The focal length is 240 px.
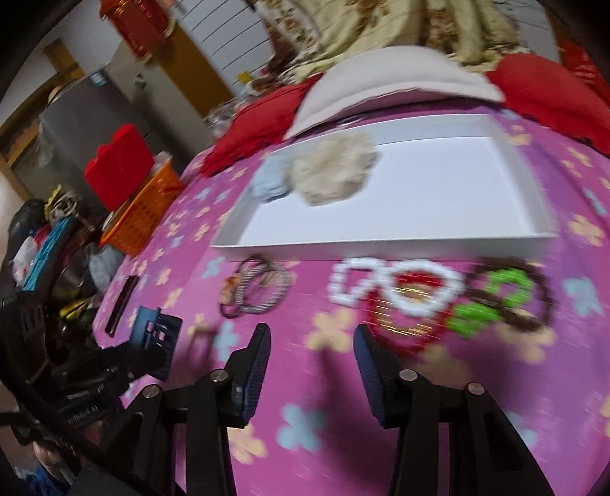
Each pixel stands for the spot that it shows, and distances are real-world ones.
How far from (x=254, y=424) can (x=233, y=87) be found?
1.469 m

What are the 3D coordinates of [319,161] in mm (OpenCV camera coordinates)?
(15, -133, 262)

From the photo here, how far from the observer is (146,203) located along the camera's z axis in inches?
20.44

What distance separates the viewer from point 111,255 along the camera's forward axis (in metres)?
0.969

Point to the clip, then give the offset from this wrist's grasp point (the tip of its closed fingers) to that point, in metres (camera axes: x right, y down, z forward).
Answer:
(156, 332), offset (-0.140, 0.020, 0.052)

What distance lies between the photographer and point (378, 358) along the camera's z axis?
0.088 metres

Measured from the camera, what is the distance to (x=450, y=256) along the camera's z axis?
0.493 ft

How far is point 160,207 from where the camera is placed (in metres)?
0.561

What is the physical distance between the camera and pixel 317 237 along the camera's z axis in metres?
0.231

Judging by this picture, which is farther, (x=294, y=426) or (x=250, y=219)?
(x=250, y=219)

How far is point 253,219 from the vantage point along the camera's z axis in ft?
1.036

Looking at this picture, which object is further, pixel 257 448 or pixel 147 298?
pixel 147 298

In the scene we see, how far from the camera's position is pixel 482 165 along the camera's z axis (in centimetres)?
18.4

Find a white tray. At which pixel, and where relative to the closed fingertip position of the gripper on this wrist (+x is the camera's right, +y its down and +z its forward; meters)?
[381,247], offset (0.054, -0.054, 0.038)

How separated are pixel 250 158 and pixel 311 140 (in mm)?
239

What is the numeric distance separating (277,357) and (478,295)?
15.6 cm

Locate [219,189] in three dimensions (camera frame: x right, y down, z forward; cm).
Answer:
(-19.5, -18.3, 47.6)

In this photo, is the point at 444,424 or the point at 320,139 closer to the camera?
the point at 444,424

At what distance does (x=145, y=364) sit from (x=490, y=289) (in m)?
0.259

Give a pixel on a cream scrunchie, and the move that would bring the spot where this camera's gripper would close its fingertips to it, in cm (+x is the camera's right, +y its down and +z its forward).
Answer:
[332,171], offset (2.7, -14.7, 11.3)
